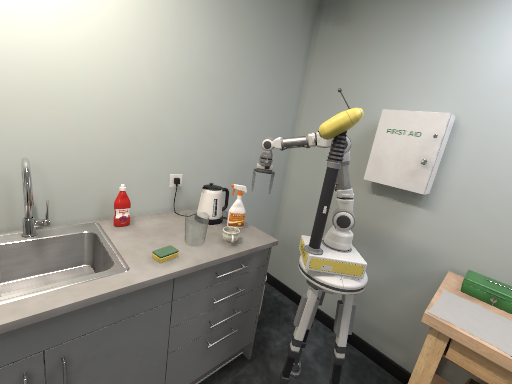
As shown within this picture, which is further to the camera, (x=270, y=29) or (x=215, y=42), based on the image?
(x=270, y=29)

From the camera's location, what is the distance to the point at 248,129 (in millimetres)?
1856

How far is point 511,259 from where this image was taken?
50.79 inches

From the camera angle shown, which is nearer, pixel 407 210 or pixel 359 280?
pixel 359 280

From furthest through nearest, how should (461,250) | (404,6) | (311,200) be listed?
(311,200)
(404,6)
(461,250)

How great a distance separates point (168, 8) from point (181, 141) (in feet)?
2.23

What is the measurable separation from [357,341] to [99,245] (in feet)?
6.30

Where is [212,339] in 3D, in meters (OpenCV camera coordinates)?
(-0.238, 0.806, 1.346)

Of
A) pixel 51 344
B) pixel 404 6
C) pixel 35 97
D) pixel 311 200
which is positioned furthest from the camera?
pixel 311 200

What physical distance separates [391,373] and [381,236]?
969 millimetres

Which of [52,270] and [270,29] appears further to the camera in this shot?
[270,29]

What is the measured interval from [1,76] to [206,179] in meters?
1.06

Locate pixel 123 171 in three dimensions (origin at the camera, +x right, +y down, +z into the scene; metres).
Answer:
(-0.719, -0.111, 1.336)

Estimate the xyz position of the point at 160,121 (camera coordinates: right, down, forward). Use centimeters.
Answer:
(-54.1, -40.0, 139.5)

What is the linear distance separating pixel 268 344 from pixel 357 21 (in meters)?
2.44

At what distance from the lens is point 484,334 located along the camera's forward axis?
968mm

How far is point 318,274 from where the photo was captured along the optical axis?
1.14 m

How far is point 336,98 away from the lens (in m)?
1.92

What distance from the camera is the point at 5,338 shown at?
0.70 meters

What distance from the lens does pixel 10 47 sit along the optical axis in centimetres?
93.6

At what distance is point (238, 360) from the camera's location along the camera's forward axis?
65.42 inches

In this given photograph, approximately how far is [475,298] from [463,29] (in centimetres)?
144.1

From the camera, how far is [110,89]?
1.19 meters
